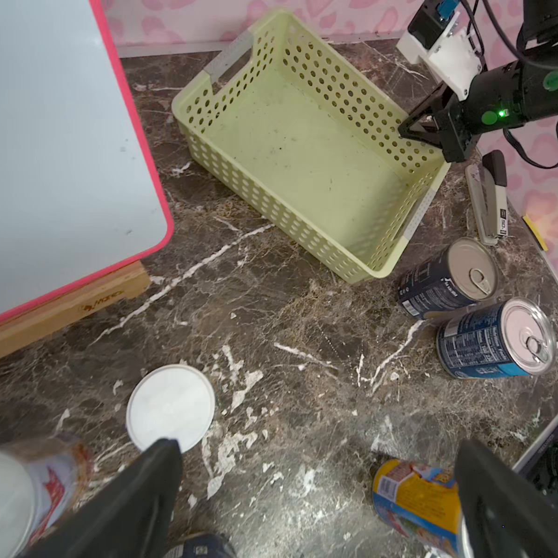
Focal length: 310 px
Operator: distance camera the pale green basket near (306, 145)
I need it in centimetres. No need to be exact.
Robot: 47 centimetres
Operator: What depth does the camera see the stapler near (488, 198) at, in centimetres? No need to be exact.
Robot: 55 centimetres
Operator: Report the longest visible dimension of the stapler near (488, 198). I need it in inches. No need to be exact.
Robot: 6 inches
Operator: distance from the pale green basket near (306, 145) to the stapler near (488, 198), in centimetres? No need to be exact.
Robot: 33 centimetres
